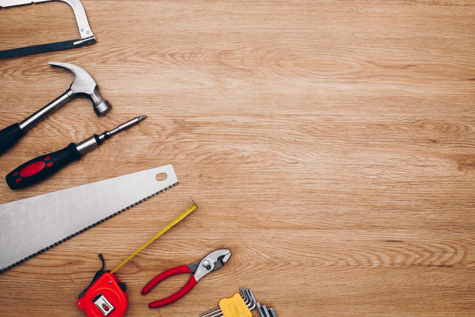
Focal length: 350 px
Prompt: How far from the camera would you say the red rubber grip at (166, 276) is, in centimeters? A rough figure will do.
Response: About 58 cm from the camera.

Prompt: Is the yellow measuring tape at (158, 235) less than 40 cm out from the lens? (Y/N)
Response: N

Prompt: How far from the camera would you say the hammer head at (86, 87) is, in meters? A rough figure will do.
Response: The hammer head at (86, 87) sits about 0.59 m away.

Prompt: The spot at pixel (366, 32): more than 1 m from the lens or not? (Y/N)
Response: N

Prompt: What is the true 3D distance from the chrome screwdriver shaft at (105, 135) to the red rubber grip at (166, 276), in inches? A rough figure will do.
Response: Roughly 10 in in a straight line.

